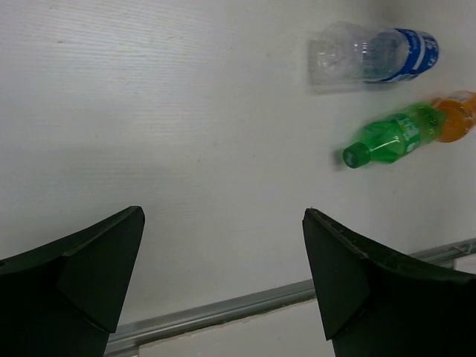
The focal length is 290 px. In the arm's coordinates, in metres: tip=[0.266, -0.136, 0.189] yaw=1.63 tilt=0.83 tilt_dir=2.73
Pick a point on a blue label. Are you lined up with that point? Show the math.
Blue label: pixel (424, 52)
Going straight down, the gripper lands at: (153, 172)
Gap right in the picture ~ 0.315 m
Gap up in the picture ~ 0.138 m
Picture right, in the arm's axes = (cos(yaw), sin(yaw)) = (cos(1.63), sin(1.63)) = (-0.059, 0.998)
Picture up, in the arm's axes = (-sin(yaw), cos(yaw)) = (-0.998, -0.059)
Move = gap right * picture right + gap up * picture up = 0.315 * (-0.059, 0.998) + 0.138 * (-0.998, -0.059) = (-0.156, 0.306) m
Target = tip + move = (0.266, -0.136) + (-0.156, 0.306) = (0.110, 0.170) m
Length of the move = sqrt((-0.156)**2 + 0.306**2) = 0.343 m
Lined up (within 0.02 m)? 0.343 >= 0.02, so no
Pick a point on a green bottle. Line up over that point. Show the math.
Green bottle: pixel (389, 139)
Going straight down, the gripper lands at: (153, 172)
Gap right in the picture ~ 0.285 m
Gap up in the picture ~ 0.032 m
Picture right, in the arm's axes = (cos(yaw), sin(yaw)) = (cos(1.63), sin(1.63)) = (-0.059, 0.998)
Picture up, in the arm's axes = (-sin(yaw), cos(yaw)) = (-0.998, -0.059)
Move = gap right * picture right + gap up * picture up = 0.285 * (-0.059, 0.998) + 0.032 * (-0.998, -0.059) = (-0.049, 0.283) m
Target = tip + move = (0.266, -0.136) + (-0.049, 0.283) = (0.217, 0.147) m
Length of the move = sqrt((-0.049)**2 + 0.283**2) = 0.287 m
Already lined up (within 0.02 m)? 0.287 >= 0.02, so no
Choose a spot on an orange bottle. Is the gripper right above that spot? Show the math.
Orange bottle: pixel (458, 105)
Going straight down, the gripper lands at: (153, 172)
Gap right in the picture ~ 0.400 m
Gap up in the picture ~ 0.077 m
Picture right, in the arm's axes = (cos(yaw), sin(yaw)) = (cos(1.63), sin(1.63)) = (-0.059, 0.998)
Picture up, in the arm's axes = (-sin(yaw), cos(yaw)) = (-0.998, -0.059)
Move = gap right * picture right + gap up * picture up = 0.400 * (-0.059, 0.998) + 0.077 * (-0.998, -0.059) = (-0.100, 0.395) m
Target = tip + move = (0.266, -0.136) + (-0.100, 0.395) = (0.166, 0.259) m
Length of the move = sqrt((-0.100)**2 + 0.395**2) = 0.407 m
Lined up (within 0.02 m)? 0.407 >= 0.02, so no
